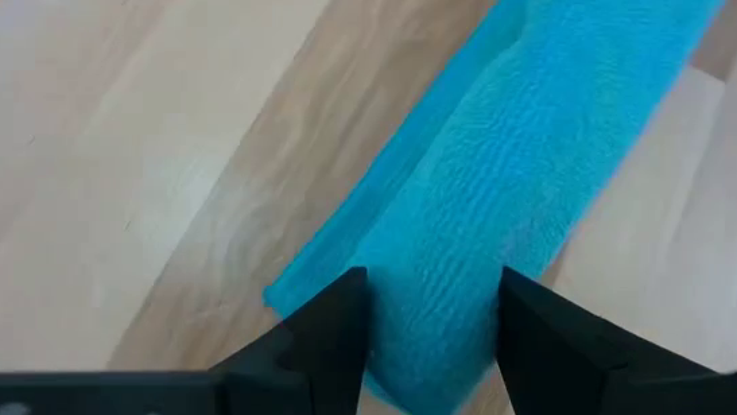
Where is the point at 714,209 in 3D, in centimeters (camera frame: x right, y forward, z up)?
(11.7, 14.2, -0.1)

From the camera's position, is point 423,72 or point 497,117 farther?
point 423,72

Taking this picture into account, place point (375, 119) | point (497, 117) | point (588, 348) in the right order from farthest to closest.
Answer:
point (375, 119) > point (497, 117) > point (588, 348)

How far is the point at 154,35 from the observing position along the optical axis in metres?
0.14

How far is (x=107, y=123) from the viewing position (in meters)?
0.14

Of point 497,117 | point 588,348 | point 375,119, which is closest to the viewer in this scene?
point 588,348

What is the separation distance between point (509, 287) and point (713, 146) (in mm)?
114

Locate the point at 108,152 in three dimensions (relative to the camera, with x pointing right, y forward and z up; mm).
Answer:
(-81, 137, 17)

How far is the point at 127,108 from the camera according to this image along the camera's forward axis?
14.0cm

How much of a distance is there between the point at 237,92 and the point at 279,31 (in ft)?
0.08

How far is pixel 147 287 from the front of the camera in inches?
5.13

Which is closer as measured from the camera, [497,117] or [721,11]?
[497,117]

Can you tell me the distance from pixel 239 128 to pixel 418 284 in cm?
7.9

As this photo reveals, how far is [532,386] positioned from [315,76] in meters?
0.11

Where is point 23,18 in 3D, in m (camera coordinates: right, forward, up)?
(-0.110, 0.142, 0.060)

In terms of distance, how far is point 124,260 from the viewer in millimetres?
131

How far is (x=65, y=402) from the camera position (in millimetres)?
36

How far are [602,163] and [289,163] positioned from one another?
0.300 feet

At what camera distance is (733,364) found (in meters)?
0.13

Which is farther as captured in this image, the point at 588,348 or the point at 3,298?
the point at 3,298

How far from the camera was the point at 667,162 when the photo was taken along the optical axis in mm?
145

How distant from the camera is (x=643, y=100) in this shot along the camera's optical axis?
0.386ft

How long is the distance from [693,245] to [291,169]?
5.29 inches
